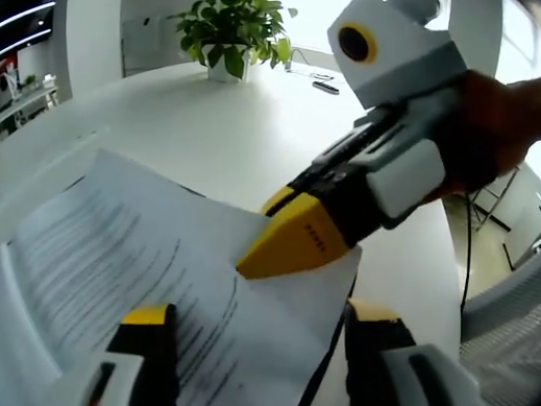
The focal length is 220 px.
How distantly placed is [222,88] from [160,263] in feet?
1.797

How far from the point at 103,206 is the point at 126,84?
2.506 ft

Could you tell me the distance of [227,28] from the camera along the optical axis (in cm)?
46.3

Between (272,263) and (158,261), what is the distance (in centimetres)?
9.5

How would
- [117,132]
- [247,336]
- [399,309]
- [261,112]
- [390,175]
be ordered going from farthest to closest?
[261,112], [117,132], [399,309], [247,336], [390,175]

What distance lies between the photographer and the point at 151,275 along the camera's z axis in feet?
0.425

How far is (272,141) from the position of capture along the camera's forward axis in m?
0.315

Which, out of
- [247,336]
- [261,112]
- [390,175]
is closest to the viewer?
[390,175]

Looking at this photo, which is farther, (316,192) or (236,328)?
(236,328)

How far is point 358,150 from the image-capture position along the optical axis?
0.382 ft

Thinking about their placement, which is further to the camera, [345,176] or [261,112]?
[261,112]

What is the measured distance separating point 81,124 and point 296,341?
1.812 ft

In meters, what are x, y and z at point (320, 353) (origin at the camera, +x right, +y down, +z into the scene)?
(0.031, 0.089, 0.106)

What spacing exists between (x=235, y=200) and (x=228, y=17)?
57.8 centimetres

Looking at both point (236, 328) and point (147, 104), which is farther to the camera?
point (147, 104)

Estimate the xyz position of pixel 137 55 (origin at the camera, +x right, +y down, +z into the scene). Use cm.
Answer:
(-185.8, -210.8, 216.9)

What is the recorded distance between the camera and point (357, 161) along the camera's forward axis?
85mm

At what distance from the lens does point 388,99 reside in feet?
0.365

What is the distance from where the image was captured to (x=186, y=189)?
0.716 ft

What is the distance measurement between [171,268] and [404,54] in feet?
0.622

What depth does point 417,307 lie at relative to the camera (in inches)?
5.60

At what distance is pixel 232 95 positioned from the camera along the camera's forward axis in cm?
49.0

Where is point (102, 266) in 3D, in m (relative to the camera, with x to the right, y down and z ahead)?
(-0.124, 0.047, 0.123)
